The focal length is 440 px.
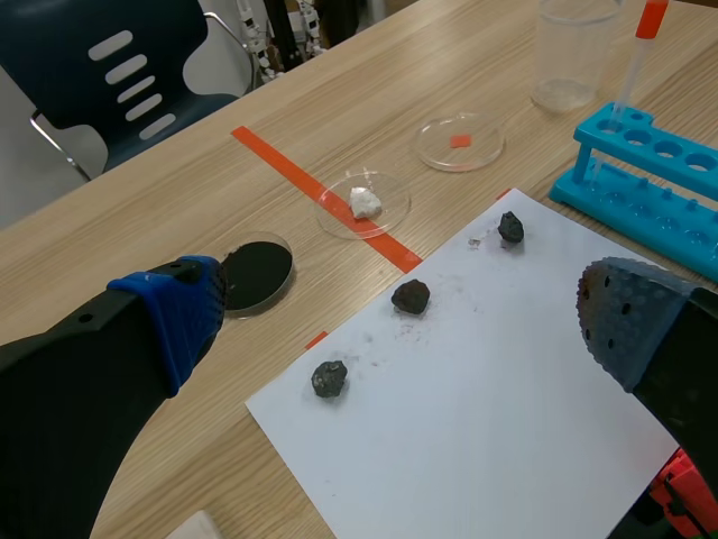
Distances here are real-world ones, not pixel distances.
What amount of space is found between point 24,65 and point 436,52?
821mm

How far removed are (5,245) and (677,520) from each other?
63.5 cm

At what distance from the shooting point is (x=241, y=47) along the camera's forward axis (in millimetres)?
1237

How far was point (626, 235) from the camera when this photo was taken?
1.154ft

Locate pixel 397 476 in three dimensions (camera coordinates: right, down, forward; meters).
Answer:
(0.021, 0.123, 0.272)

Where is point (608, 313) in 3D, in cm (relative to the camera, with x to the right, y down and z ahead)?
(5.5, 0.8, 9.7)

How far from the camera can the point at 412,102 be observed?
522mm

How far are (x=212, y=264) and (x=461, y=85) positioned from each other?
0.505 metres

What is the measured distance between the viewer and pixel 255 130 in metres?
0.540

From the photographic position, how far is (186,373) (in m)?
0.097

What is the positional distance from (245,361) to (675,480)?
282 millimetres

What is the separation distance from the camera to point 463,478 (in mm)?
265

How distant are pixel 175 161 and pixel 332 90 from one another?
0.709 feet

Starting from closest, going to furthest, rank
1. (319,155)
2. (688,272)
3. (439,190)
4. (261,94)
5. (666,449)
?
(666,449) → (688,272) → (439,190) → (319,155) → (261,94)

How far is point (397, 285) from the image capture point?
0.360 metres

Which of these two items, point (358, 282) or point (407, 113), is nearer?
point (358, 282)

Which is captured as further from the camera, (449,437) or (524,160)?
(524,160)

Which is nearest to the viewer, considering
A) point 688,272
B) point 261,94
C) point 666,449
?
point 666,449

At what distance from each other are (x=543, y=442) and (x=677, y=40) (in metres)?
0.518

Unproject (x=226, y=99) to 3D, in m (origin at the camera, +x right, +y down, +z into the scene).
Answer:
(-0.380, -0.495, 1.218)

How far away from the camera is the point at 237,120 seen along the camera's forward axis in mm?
562

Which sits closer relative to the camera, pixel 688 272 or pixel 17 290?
pixel 688 272

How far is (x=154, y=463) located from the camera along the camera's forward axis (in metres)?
0.301
